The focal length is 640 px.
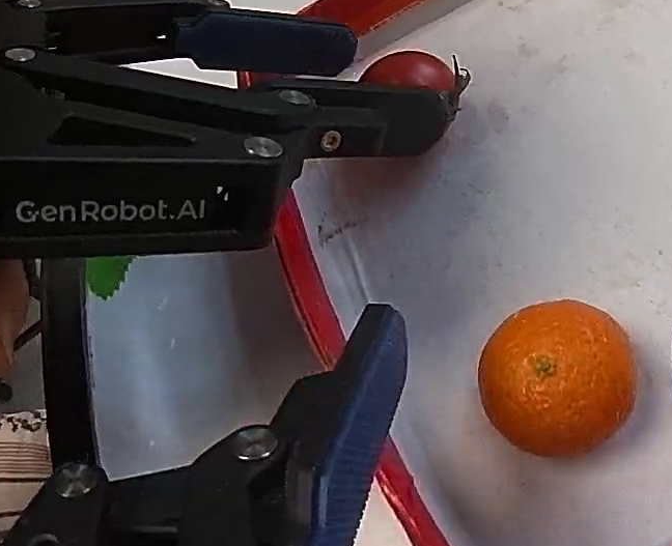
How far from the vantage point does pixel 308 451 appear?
87mm

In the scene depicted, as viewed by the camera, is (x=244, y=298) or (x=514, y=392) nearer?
(x=514, y=392)

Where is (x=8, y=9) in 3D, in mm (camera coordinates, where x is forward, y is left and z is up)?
(132, 84, 56)

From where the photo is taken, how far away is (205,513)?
76 mm

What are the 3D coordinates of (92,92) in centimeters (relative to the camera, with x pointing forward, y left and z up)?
(11.2, 4.8, 3.1)

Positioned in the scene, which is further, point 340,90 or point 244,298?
point 244,298

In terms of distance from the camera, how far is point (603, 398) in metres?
0.123

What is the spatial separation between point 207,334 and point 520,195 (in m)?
0.110

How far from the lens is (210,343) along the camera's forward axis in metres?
0.207

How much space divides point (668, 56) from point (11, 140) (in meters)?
0.188

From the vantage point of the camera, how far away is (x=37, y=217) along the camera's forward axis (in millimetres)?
94

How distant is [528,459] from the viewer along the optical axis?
0.150 metres

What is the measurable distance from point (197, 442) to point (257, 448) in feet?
0.379

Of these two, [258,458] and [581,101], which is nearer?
[258,458]

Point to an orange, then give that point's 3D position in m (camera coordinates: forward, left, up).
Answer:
[556, 375], at (0.126, -0.044, -0.022)

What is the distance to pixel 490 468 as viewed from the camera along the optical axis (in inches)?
6.07

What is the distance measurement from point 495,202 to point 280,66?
80mm

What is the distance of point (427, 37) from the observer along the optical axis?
0.225 metres
